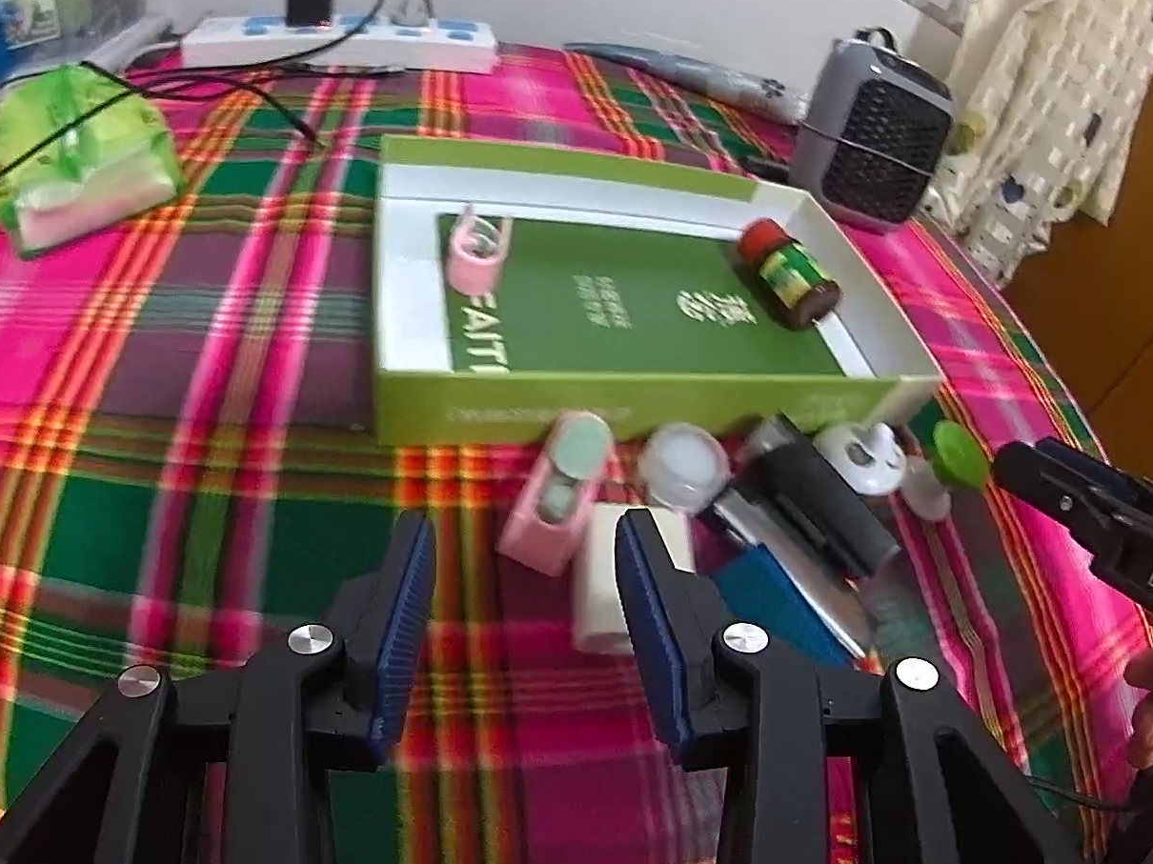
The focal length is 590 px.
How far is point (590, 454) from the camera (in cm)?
16.9
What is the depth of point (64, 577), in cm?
12.7
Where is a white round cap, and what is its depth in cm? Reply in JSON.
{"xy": [682, 467], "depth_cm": 17.8}
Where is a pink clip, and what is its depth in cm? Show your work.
Location: (477, 250)
Opposite edges: (446, 248), (502, 267)
Apparent size = sqrt((502 - 446)^2 + (267 - 248)^2) = 59 px
Actual size: about 2.3 cm
Depth = focal length * actual size / apparent size = 590 * 2.3 / 59 = 23.0 cm
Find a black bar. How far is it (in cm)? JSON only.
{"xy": [828, 500], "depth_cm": 17.2}
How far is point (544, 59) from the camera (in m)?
0.48
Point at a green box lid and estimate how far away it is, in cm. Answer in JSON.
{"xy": [428, 262], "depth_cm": 24.4}
